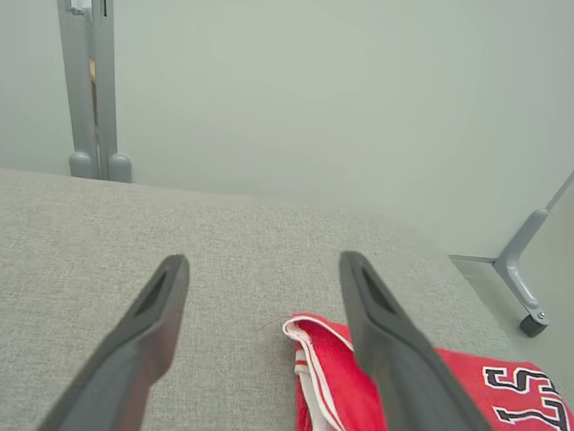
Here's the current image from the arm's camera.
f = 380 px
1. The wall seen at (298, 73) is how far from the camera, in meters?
0.652
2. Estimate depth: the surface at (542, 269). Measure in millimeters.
1292
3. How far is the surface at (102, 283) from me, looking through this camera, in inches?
10.7
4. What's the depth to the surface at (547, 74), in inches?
28.8
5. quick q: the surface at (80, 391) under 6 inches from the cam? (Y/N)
Y
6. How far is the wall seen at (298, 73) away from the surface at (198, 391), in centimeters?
55.1
